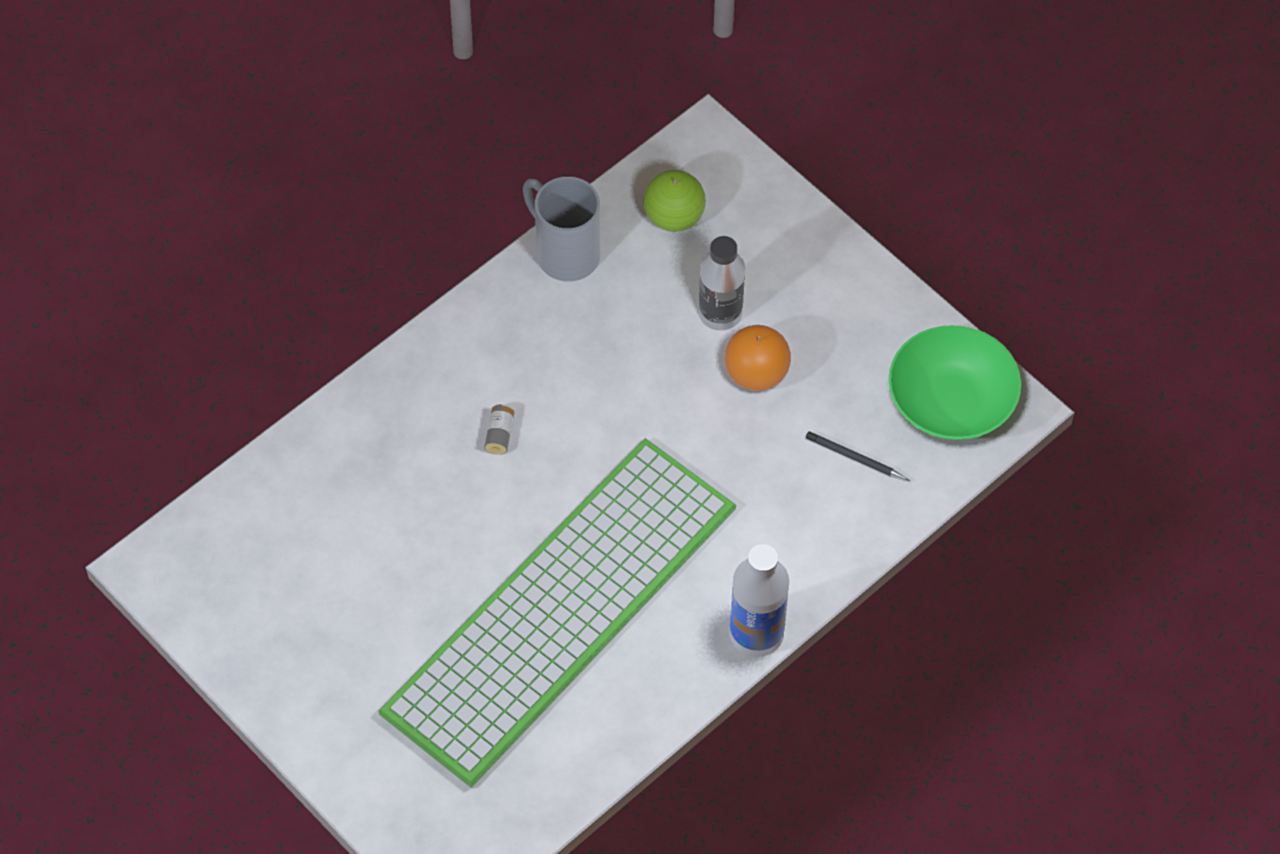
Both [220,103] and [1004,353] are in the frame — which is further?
[220,103]

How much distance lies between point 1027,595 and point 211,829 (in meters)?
1.10

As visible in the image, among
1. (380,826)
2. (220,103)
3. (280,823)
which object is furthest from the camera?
(220,103)

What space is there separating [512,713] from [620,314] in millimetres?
516

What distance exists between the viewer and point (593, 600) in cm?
348.4

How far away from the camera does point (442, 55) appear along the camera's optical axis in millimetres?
4734

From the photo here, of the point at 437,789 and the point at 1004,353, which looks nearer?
the point at 437,789

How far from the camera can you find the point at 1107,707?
4.22 metres

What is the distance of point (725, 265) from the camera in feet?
11.74

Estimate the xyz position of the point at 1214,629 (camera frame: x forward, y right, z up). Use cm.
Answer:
(427.6, 75.3, -26.5)

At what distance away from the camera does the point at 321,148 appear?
15.257 ft

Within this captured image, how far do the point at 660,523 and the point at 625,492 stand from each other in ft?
0.17

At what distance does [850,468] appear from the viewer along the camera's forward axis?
3.59 meters

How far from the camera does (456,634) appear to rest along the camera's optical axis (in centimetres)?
346.6

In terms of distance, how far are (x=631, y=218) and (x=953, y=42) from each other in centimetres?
115.0

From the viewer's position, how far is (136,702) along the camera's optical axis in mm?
4214

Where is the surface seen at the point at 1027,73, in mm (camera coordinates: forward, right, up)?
(4724, 561, 512)
